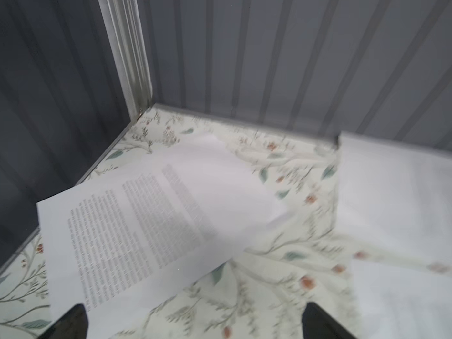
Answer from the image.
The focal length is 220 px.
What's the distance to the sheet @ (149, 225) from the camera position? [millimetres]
281 millimetres
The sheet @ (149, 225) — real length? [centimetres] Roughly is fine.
29 centimetres
